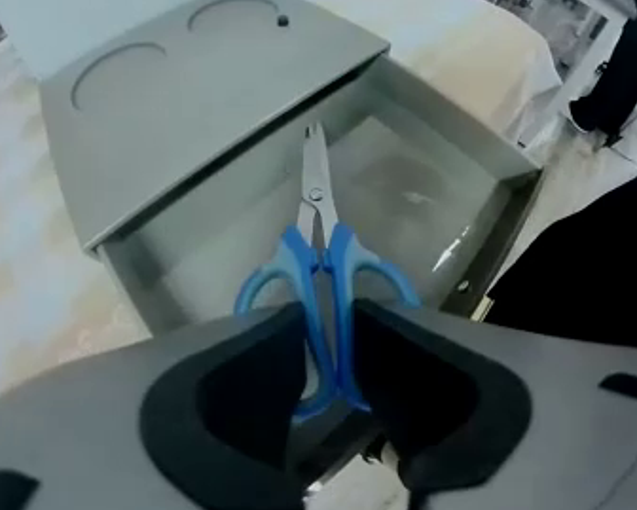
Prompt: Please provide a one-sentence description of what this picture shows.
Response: A gripper with black jaws holds a pair of scissors with blue handles over an open, empty grey drawer resting on a pale patterned surface.

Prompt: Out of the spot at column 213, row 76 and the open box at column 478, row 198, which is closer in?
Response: the spot at column 213, row 76

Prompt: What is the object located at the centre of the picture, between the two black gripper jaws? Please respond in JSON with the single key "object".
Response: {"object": "scissors"}

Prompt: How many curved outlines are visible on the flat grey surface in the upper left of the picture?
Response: Two curved outlines

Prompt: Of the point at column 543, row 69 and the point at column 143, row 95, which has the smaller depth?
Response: the point at column 143, row 95

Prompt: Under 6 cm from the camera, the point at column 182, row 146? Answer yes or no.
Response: no

